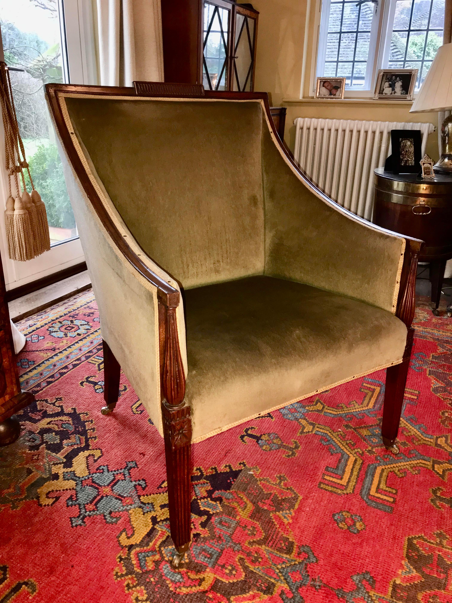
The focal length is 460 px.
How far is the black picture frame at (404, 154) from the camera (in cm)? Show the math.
Edges: (406, 129), (406, 173)
Actual size ~ 22.9 cm
Size in the image = 173 - 129 = 44 px
Depth = focal length * actual size / size in the image = 460 * 22.9 / 44 = 239.4 cm
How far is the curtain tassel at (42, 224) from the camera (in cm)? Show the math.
Edges: (35, 190), (46, 250)
Actual size ~ 27.4 cm
Size in the image = sqrt((46 - 35)**2 + (250 - 190)**2) = 61 px
Depth = focal length * actual size / size in the image = 460 * 27.4 / 61 = 206.6 cm
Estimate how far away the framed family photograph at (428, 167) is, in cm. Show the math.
Edges: (426, 154), (428, 178)
Actual size ~ 11.7 cm
Size in the image = sqrt((428 - 426)**2 + (178 - 154)**2) = 24 px
Depth = focal length * actual size / size in the image = 460 * 11.7 / 24 = 224.2 cm
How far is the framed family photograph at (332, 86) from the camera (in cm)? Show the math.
Edges: (316, 88), (344, 88)
Actual size ~ 19.3 cm
Size in the image = 344 - 316 = 28 px
Depth = focal length * actual size / size in the image = 460 * 19.3 / 28 = 317.1 cm
